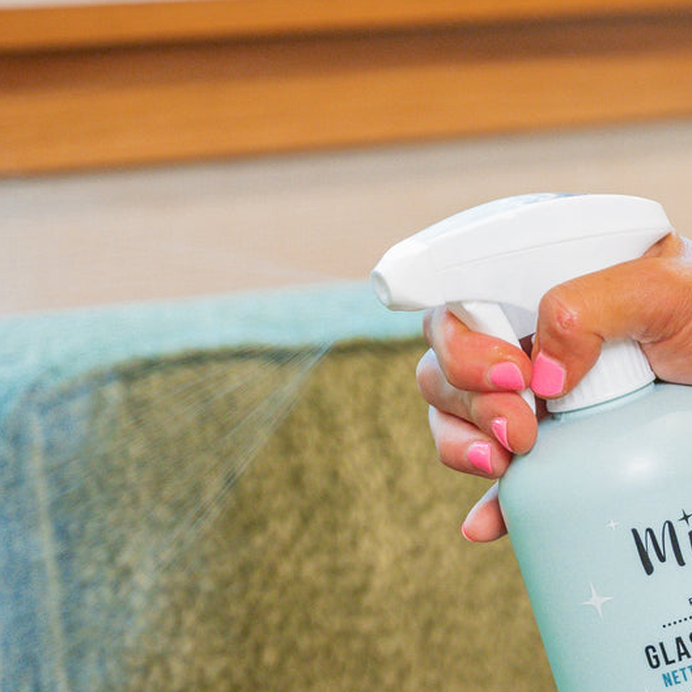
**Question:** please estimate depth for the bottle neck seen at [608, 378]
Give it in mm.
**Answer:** Roughly 736 mm.

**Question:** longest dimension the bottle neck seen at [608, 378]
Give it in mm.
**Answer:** Roughly 34 mm.

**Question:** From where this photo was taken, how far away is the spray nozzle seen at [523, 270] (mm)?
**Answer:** Roughly 722 mm.

